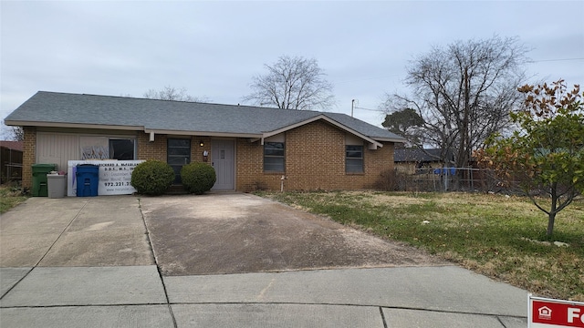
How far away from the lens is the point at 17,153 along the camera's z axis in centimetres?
2081

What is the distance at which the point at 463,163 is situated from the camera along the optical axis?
24703 millimetres

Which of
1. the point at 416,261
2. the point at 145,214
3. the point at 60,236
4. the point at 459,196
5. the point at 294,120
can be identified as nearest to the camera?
the point at 416,261

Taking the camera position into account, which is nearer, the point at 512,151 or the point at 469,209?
the point at 512,151

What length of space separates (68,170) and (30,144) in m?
1.69

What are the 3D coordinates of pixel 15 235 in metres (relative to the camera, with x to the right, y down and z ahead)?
(-5.18, 1.34, 7.52)

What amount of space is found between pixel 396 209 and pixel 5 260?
889 centimetres

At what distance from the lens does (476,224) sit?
8.87 m

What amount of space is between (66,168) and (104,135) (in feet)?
5.75

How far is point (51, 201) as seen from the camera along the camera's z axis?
12086 mm

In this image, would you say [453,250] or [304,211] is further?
[304,211]

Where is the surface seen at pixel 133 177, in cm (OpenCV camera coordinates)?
(-551, 46, 1396)

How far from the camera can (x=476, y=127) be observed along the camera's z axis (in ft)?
81.1

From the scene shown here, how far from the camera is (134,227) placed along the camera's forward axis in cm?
831

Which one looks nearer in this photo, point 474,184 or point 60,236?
point 60,236

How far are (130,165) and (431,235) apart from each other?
11.2m

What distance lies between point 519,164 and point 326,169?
1146cm

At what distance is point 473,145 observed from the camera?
989 inches

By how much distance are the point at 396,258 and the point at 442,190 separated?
14.1 m

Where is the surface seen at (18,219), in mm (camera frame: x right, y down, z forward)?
(-6240, 1260, 9156)

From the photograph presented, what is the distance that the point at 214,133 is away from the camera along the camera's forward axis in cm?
1566

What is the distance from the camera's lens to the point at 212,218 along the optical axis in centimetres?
927

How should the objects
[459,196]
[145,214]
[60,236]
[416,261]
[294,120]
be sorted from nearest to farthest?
[416,261], [60,236], [145,214], [459,196], [294,120]
